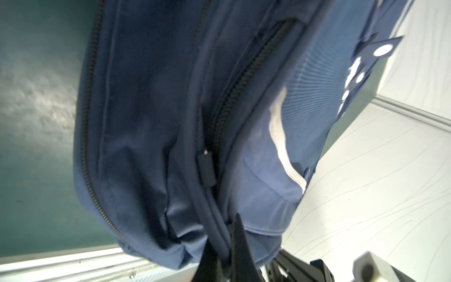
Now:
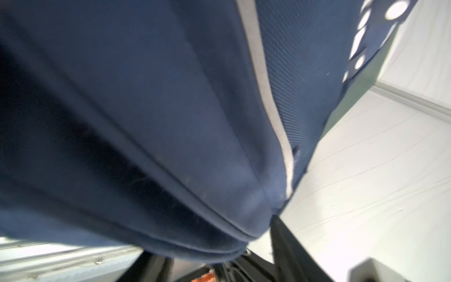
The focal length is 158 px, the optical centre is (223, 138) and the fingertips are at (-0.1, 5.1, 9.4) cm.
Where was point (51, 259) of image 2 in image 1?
[97, 273]
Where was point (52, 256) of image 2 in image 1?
[99, 271]
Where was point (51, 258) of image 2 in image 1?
[97, 272]
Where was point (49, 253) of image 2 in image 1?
[96, 269]
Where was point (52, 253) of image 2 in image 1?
[98, 268]
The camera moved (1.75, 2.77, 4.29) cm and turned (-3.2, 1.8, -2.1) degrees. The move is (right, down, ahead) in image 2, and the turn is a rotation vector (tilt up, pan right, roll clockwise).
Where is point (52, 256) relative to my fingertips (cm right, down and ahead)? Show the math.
In image 1: (99, 271)
Lens distortion: small
Without the rotation = (99, 271) rotated by (3.2, -1.8, 2.1) degrees = (92, 255)
Disparity in x = 92 - 52 = 40 px
Pixels from centre = 92 - 223 = -131 px
Depth = (focal length * move right - pixels from centre * move ahead) / disparity = (158 * 1.75 - (-131) * 4.29) / 40 = (276.5 - (-561.99)) / 40 = 838.49 / 40 = 21.0 cm
Right of the camera ≈ -22.7 cm
Down from the camera ≈ 14.8 cm
Offset = (right, down, depth) - fingertips = (-22.7, 14.8, 21.0) - (-0.1, 5.1, 9.4) = (-22.6, 9.7, 11.6) cm
Would the fingertips close on that exact spot? no
